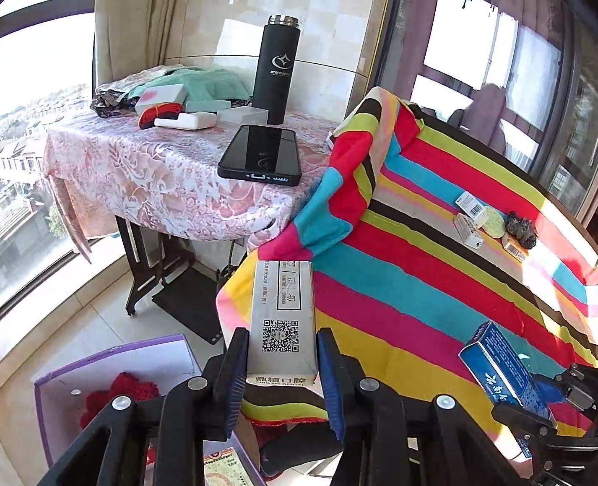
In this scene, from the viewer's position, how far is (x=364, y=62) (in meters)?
0.489

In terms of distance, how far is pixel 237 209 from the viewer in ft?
0.805

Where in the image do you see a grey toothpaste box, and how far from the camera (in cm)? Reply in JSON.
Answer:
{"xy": [282, 314], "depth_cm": 11.7}

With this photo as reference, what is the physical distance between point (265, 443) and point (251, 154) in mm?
657

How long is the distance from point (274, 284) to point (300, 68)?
60.1 cm

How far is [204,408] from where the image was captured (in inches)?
2.51

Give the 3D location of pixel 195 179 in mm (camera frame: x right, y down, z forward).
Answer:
(-107, -69, 251)

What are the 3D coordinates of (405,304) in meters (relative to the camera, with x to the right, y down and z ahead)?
(0.106, 0.058, 0.236)

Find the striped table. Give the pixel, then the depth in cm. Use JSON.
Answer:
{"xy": [432, 281], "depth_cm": 27.4}

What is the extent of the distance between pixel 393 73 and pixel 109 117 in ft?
2.355

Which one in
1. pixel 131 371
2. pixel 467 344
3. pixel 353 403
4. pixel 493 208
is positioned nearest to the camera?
pixel 353 403

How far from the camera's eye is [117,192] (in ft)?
1.103

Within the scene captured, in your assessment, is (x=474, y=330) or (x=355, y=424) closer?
(x=355, y=424)

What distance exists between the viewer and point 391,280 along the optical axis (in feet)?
0.849

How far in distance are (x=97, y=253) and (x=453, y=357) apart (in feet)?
4.080

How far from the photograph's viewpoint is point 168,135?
0.296 metres

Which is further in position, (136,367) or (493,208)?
(493,208)

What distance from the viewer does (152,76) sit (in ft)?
1.593

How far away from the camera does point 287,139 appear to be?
0.314 meters
